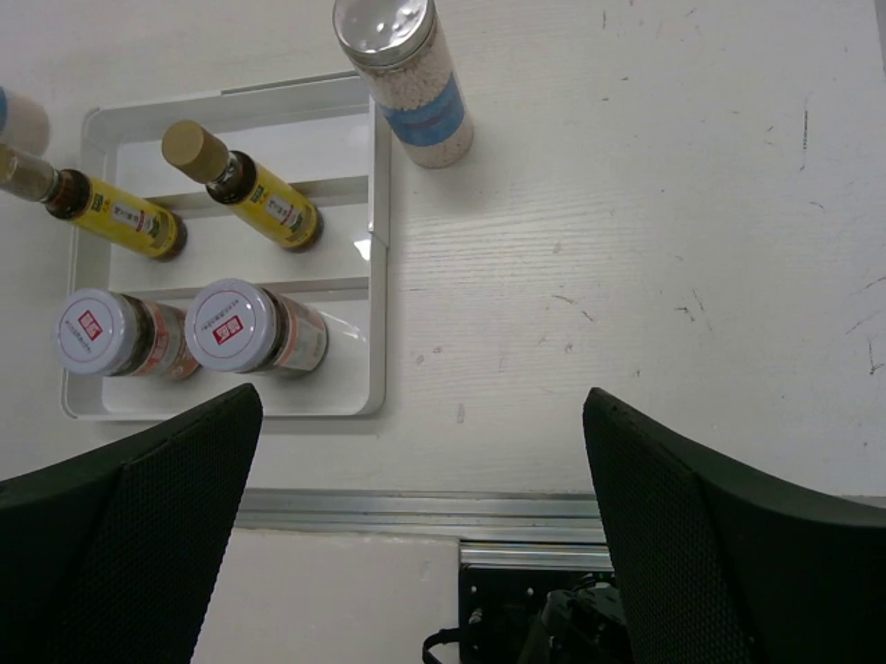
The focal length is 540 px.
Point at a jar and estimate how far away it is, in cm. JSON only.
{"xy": [392, 40], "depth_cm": 29.7}
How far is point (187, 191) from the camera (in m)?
0.477
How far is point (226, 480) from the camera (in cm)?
12.8
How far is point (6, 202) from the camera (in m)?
0.531
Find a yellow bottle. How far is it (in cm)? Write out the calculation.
Position in the image: (238, 183)
Opposite edges: (227, 206), (257, 164)
Size in pixels = sqrt((257 - 227)^2 + (206 - 164)^2) = 52 px
Physical size ≈ 3.3 cm
Depth = focal length * physical size / size in pixels = 540 * 3.3 / 52 = 34.3 cm
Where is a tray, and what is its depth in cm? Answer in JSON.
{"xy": [319, 132], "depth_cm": 46.0}
